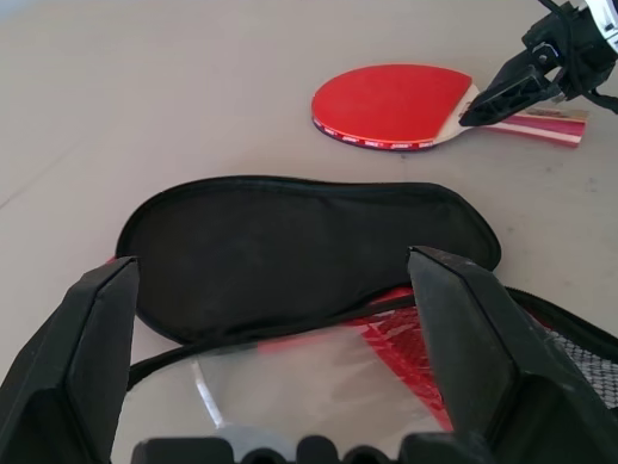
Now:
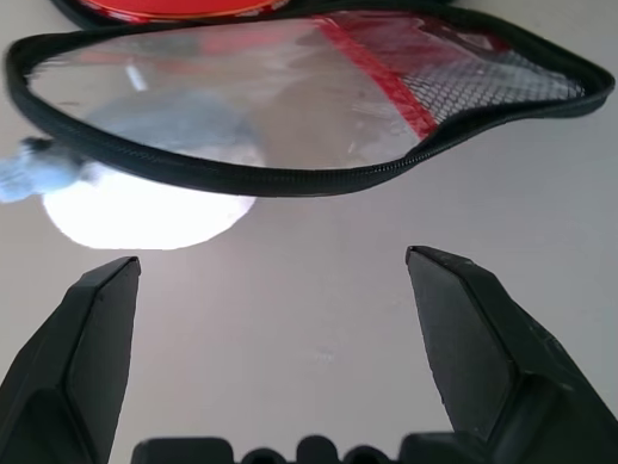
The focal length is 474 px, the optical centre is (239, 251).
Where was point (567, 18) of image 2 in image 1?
[586, 273]
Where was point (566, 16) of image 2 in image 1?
[584, 270]
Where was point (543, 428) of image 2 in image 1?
on the gripper
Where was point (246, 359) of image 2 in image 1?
out of view
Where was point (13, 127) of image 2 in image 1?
hidden
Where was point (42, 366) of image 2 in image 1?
on the gripper
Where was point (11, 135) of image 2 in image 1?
hidden
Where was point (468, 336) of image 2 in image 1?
on the gripper
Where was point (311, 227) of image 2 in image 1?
out of view
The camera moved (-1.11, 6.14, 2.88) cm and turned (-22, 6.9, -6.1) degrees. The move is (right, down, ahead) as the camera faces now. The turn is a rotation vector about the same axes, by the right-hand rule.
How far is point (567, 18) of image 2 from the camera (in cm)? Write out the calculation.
Same point in image 1: (586, 273)
Lens distortion: small
Corrected for the turn = (586, 273) rotated by (22, -6.9, 6.1) degrees = (522, 124)
Parallax in y = 124 − 18 = 106 px
Pixels from centre = 124 − 251 = -127 px
Depth = (focal length × move down − pixels from centre × move ahead) / parallax = (474 × 6.14 − (-127) × 2.88) / 106 = (2910.36 − (-365.76)) / 106 = 3276.12 / 106 = 30.9 cm
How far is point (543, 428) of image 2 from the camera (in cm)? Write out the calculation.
Same point in image 1: it moves with the camera, so can't triangulate
Depth ≈ 7.2 cm
